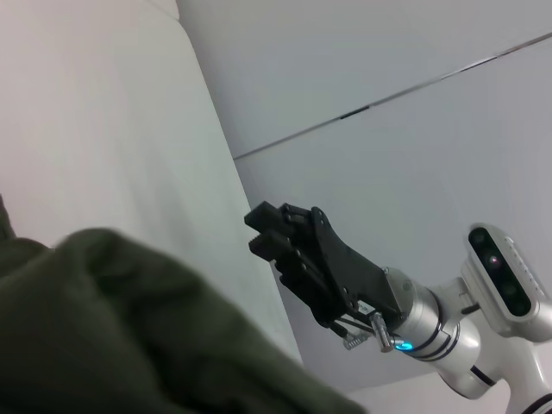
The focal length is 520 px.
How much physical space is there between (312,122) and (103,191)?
413 millimetres

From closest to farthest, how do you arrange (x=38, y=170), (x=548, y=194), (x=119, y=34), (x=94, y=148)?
(x=38, y=170) < (x=94, y=148) < (x=119, y=34) < (x=548, y=194)

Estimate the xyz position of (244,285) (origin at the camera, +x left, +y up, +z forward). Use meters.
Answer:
(0.031, -0.089, 0.625)

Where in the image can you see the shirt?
(129,337)

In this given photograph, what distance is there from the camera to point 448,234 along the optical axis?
2.367 ft

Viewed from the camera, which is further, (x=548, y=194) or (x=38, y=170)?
(x=548, y=194)

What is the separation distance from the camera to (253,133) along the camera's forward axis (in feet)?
2.53

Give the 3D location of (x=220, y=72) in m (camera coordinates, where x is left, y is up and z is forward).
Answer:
(0.073, 0.202, 0.772)

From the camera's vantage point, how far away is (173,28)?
69.8cm

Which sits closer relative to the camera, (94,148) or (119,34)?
(94,148)

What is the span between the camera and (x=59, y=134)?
370mm

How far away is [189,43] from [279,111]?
0.16 meters

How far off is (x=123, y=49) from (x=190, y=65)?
19.4 cm

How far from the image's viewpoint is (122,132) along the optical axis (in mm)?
461

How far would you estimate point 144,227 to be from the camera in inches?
17.28

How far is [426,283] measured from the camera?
2.410ft

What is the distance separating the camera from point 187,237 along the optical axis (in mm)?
514

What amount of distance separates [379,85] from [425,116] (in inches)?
2.95
